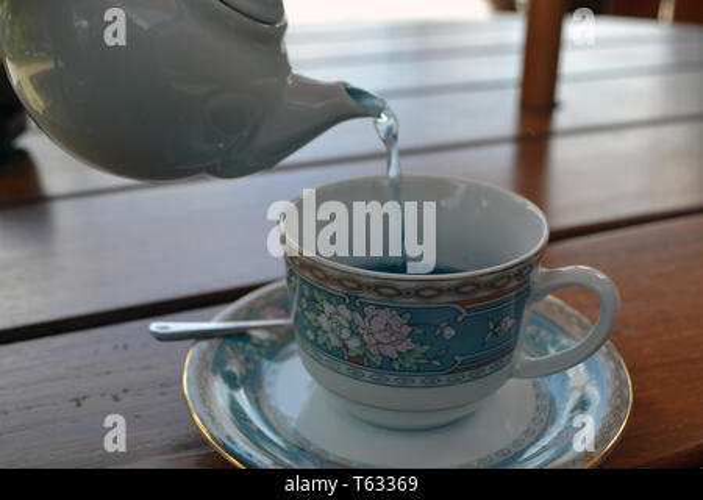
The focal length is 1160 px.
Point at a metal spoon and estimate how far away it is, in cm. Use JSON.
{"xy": [214, 328], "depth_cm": 41.3}
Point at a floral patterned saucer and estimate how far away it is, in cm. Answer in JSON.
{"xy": [324, 435], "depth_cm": 37.3}
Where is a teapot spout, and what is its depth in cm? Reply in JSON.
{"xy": [310, 114], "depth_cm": 38.5}
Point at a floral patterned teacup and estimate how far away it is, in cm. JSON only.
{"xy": [433, 311], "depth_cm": 35.8}
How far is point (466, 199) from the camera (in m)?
0.428
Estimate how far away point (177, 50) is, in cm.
35.1
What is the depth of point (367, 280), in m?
0.355
